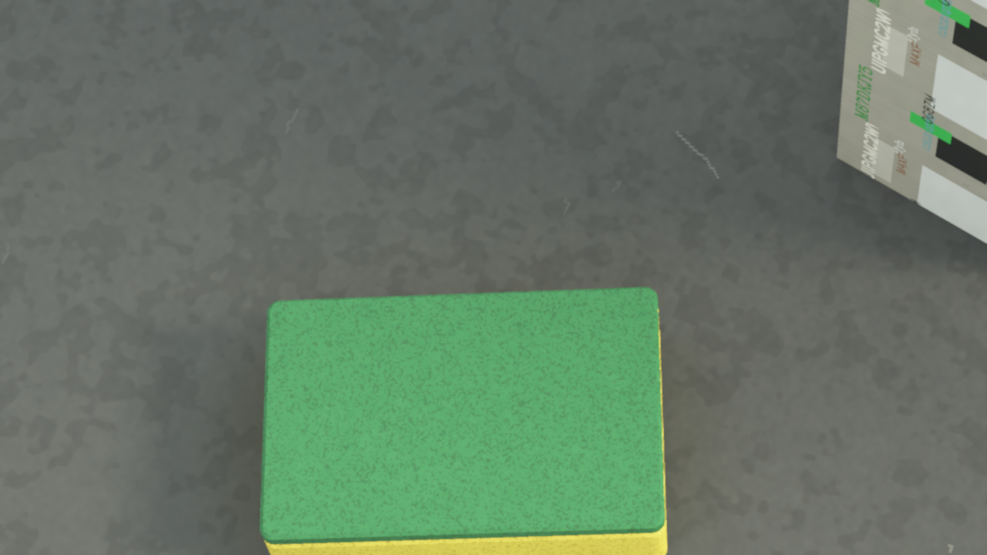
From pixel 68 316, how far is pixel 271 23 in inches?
4.46

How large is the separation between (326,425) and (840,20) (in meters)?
0.207

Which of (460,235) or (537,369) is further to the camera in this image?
(460,235)

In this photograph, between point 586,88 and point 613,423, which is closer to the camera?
point 613,423

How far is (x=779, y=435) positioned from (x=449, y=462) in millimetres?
97

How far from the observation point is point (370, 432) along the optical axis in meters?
0.742

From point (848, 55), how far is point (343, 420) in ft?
0.565

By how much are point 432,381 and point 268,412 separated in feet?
0.152

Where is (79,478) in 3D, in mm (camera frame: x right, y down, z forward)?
(-119, 58, 776)

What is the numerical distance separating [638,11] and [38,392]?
215mm

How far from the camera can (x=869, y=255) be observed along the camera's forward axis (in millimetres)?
786

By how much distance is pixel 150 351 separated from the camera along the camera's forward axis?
791 mm

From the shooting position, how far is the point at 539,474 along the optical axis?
73.3 centimetres

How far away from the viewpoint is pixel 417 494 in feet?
2.407

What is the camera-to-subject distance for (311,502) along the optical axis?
73.5cm

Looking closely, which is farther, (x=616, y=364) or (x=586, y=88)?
(x=586, y=88)

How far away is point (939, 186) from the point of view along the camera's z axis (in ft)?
2.537

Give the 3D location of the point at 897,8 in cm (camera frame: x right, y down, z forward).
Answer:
(10.6, -7.0, 70.6)

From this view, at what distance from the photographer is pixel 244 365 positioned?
787 millimetres

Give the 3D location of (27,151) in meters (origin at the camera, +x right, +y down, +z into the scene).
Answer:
(-0.142, -0.039, 0.823)

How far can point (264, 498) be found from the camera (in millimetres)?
737
